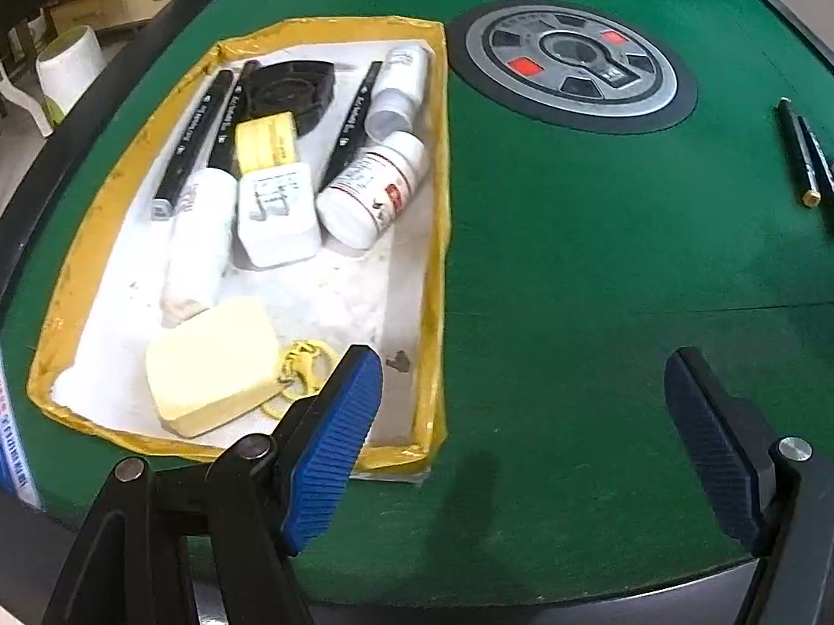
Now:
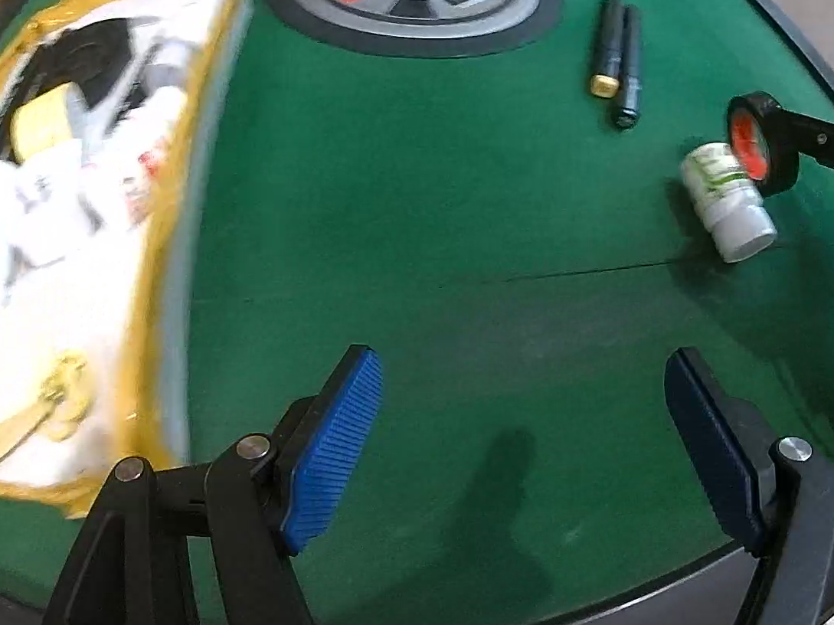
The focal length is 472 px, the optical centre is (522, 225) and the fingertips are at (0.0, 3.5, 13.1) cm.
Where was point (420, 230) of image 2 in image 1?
[620, 271]
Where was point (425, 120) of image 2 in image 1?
[609, 185]
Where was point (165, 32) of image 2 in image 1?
[377, 81]
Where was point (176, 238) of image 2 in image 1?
[443, 260]
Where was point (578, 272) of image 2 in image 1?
[743, 309]
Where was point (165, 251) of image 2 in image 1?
[442, 268]
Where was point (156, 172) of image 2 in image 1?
[398, 202]
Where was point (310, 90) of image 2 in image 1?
[511, 151]
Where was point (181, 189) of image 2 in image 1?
[446, 220]
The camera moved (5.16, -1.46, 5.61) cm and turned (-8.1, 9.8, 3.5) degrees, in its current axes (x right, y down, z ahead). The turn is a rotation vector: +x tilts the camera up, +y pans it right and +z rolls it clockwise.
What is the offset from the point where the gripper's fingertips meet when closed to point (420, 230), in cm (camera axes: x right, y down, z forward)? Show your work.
In image 1: (620, 271)
Lens distortion: small
With the camera's turn undone = (620, 271) rotated by (8.1, -9.8, -3.5) degrees = (538, 200)
Parallax in x = 538 - 420 = 118 px
Pixels from centre = 538 - 522 = 16 px
Depth = (focal length * move right - pixels from centre * move ahead) / parallax = (472 * 5.16 - 16 * 5.61) / 118 = (2435.52 - 89.76) / 118 = 2345.76 / 118 = 19.9 cm
Right of the camera = (x - centre x) * depth / focal length = (420 - 522) * 19.9 / 472 = -4.3 cm
Down from the camera = (y - centre y) * depth / focal length = (230 - 225) * 19.9 / 472 = 0.2 cm
From the fingertips = (right, down, depth) - fingertips = (-4.3, 0.2, 19.9) - (0.0, 3.5, 13.1) = (-4.3, -3.3, 6.8) cm
Between the fingers? no
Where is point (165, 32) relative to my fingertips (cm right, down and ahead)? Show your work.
In image 1: (377, 81)
Lens distortion: too large to triangulate
Estimated depth ≈ 18.2 cm
Right of the camera ≈ -19.1 cm
Down from the camera ≈ -10.3 cm
From the fingertips = (right, down, depth) - fingertips = (-19.1, -10.3, 18.2) - (0.0, 3.5, 13.1) = (-19.1, -13.8, 5.1) cm
Between the fingers? no
